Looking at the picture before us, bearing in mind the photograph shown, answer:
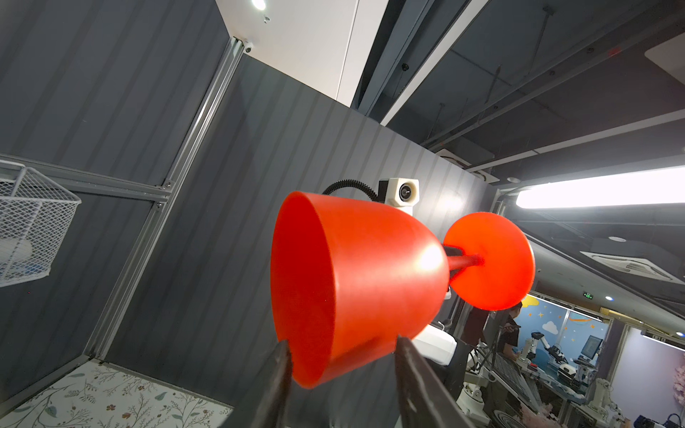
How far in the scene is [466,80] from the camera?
9.697 ft

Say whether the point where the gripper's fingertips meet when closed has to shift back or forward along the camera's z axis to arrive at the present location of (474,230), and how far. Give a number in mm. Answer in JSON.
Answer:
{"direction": "forward", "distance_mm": 125}

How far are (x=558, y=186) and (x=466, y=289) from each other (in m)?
0.687

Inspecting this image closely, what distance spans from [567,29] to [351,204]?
10.121 ft

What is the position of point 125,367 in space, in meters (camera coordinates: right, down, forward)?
(-0.643, 0.423, 0.707)

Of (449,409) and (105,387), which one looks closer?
(449,409)

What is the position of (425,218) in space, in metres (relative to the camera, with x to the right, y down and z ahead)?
(0.289, 0.012, 0.836)

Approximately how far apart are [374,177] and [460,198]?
323mm

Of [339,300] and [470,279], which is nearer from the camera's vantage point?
[339,300]

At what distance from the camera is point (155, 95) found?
546 millimetres

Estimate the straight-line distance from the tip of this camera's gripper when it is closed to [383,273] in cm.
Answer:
3.6

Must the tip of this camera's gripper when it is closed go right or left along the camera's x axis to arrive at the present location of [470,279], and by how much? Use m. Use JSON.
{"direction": "right", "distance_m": 0.113}

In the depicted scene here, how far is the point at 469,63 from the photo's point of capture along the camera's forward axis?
273.7cm

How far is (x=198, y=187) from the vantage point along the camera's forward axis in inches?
29.10

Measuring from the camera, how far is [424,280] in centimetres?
12.5

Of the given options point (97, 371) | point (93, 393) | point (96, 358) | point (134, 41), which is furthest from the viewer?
point (96, 358)

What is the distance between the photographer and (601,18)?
1.888 m

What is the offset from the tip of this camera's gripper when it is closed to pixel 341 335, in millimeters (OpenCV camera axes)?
(0, -5, 3)

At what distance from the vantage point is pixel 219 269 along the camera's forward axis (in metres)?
0.745

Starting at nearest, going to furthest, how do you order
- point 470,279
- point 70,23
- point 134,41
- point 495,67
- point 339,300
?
point 339,300 → point 470,279 → point 70,23 → point 134,41 → point 495,67

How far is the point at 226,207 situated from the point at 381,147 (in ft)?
1.756

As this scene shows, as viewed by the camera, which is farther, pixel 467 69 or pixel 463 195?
pixel 467 69

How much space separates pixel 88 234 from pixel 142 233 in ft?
0.565

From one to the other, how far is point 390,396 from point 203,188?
2.914 feet

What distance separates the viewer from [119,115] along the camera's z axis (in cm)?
47.9

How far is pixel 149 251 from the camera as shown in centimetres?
71.2

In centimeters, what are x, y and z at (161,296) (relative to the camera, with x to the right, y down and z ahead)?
(-54.6, 23.2, 72.3)
